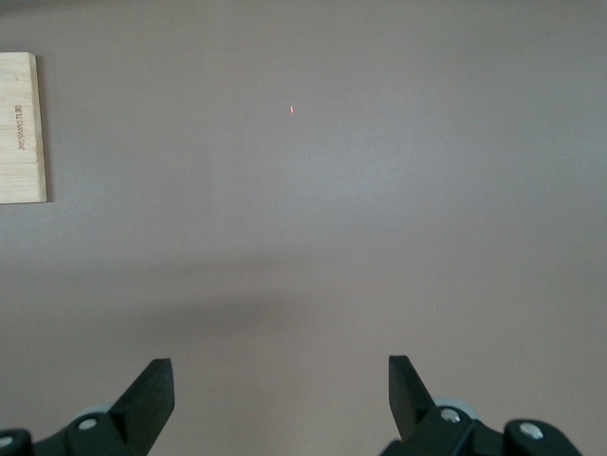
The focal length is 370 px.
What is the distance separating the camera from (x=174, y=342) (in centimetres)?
62.8

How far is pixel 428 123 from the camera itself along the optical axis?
2.012 feet

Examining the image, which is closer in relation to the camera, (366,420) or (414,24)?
(414,24)

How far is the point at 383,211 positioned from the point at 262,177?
212mm

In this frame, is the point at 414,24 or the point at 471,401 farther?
the point at 471,401

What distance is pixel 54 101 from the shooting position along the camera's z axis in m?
0.600

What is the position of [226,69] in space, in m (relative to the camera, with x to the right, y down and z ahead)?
(-0.131, -0.263, 0.602)

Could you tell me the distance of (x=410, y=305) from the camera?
2.075 feet

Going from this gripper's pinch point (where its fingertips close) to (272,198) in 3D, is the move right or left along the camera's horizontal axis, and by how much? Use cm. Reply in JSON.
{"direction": "left", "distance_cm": 4.5}

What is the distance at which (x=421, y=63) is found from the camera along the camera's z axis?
60.7 centimetres

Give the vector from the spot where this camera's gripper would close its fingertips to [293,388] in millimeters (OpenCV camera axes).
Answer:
(-11, 216, 474)

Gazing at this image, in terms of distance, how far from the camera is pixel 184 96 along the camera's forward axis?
1.981ft

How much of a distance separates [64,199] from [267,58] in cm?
41.3

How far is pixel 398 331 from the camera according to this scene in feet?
2.083

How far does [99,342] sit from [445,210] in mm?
635

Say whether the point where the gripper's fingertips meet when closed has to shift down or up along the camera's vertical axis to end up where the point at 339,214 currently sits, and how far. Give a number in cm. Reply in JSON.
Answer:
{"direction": "up", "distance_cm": 8.5}

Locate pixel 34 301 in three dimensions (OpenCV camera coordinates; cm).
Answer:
(-46.2, 12.3, 61.9)

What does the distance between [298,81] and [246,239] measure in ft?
0.909

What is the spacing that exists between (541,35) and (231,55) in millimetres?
516

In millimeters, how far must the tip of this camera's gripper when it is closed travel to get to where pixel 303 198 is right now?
468

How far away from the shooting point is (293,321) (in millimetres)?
631

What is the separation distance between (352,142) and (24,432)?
0.574m

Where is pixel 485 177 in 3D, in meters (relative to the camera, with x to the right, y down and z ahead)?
(0.305, -0.089, 0.621)

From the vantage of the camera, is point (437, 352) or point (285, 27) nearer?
point (285, 27)

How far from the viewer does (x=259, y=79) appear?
60.4 cm
